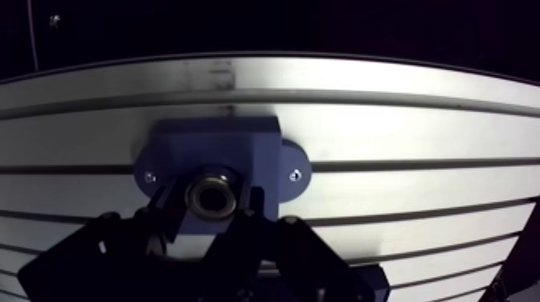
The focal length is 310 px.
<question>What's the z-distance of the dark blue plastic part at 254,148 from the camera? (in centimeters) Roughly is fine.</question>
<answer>The dark blue plastic part at 254,148 has a depth from the camera of 17 cm.</answer>
